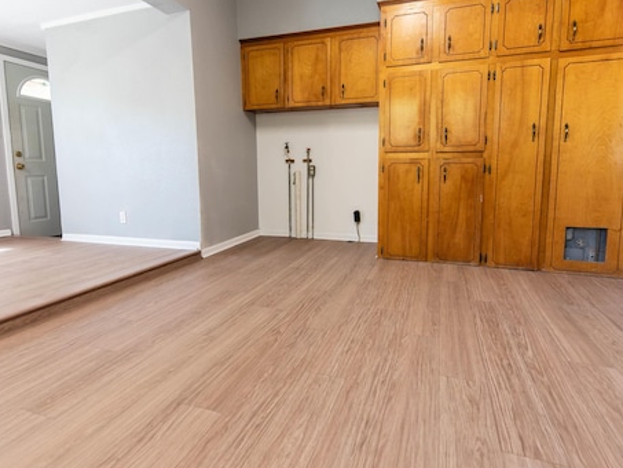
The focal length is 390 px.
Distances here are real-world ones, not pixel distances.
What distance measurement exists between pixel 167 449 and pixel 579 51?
3800mm

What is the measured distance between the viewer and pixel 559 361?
1957 millimetres

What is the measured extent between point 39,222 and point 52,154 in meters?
1.02

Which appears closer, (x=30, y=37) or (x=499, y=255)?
(x=499, y=255)

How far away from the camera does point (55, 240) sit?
14.4 ft

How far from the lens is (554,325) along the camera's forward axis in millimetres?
2380

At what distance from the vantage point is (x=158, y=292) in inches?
110

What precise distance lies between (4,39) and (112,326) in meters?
4.58

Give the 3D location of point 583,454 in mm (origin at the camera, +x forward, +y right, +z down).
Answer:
(1350, 816, 670)

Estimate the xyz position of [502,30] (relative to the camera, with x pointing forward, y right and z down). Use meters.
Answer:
(3.30, 1.50, -1.63)

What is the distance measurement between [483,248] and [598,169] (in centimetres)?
100

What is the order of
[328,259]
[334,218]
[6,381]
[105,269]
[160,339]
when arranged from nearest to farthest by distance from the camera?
[6,381]
[160,339]
[105,269]
[328,259]
[334,218]

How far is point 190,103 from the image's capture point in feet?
11.7

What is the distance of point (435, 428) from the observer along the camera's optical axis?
144 centimetres

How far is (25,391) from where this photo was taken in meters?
1.51

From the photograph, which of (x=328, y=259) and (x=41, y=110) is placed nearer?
(x=328, y=259)

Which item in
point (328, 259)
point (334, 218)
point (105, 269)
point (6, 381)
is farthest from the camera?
point (334, 218)

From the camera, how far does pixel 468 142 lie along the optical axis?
350cm

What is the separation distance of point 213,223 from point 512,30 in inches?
121

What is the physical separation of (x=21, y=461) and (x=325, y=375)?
1.13 metres

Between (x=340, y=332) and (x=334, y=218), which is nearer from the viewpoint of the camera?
(x=340, y=332)

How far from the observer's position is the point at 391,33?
3.49 m

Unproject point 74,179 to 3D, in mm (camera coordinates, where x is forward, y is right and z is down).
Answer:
(4166, -2711, -620)
